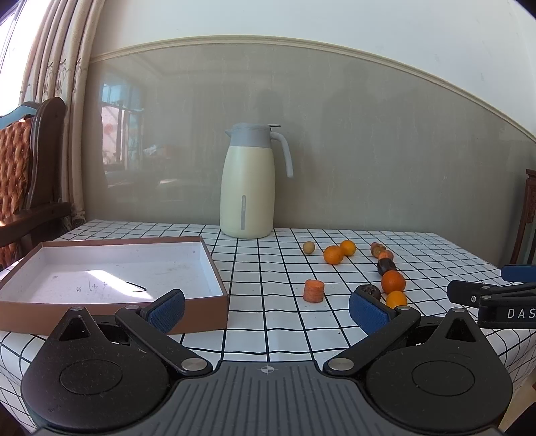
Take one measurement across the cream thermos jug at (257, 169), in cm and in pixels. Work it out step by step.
Real size ≈ 26.4 cm
Opposite edges: (252, 238), (261, 124)
Size in pixels = √((261 - 252)² + (238 - 124)²) = 114 px
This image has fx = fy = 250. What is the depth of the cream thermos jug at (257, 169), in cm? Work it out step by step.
Depth = focal length × real size / size in pixels = 250 × 26.4 / 114 = 57.9 cm
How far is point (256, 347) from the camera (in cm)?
24.7
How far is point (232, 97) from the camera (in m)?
0.620
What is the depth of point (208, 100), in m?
0.619
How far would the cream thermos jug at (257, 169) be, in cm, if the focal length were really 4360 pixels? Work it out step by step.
Depth = focal length × real size / size in pixels = 4360 × 26.4 / 114 = 1009.7 cm
